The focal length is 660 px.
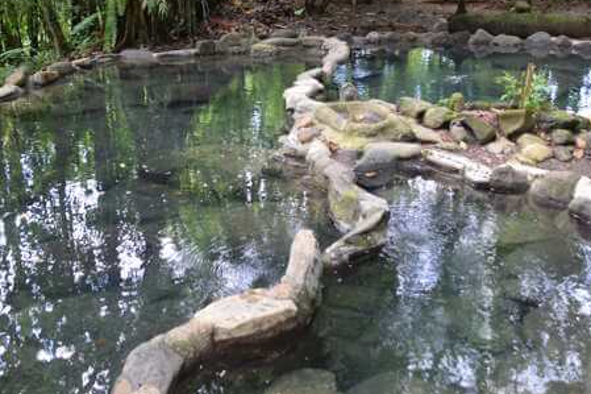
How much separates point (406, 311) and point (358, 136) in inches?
96.9

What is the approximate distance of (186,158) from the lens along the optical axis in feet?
18.9

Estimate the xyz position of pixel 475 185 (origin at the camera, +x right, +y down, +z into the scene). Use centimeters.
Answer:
(138, -9, 514)

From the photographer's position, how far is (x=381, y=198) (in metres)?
4.83

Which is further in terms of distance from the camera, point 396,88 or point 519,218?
point 396,88

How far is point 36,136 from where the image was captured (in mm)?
6371

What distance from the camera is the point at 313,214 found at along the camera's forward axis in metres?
4.80

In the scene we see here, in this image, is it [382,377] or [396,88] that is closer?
[382,377]

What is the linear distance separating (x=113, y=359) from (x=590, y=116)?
4.81 metres

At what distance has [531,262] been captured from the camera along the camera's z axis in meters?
4.10

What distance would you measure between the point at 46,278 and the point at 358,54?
738 cm

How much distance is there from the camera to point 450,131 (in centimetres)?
592

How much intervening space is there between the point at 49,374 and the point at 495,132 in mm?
4140

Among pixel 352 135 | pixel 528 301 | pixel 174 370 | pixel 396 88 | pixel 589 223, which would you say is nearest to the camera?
pixel 174 370

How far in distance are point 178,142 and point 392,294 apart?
3135 mm

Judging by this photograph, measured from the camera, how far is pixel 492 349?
3.28 m

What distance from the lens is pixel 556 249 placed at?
4264 mm

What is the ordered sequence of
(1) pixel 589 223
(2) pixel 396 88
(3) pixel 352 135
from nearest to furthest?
(1) pixel 589 223, (3) pixel 352 135, (2) pixel 396 88

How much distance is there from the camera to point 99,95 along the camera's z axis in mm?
7908

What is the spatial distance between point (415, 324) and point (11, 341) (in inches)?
80.8

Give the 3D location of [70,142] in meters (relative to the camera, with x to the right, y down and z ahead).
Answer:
(-2.13, -0.51, 6.18)

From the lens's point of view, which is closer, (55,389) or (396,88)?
(55,389)

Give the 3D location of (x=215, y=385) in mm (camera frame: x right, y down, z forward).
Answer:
(-366, 855, 3016)
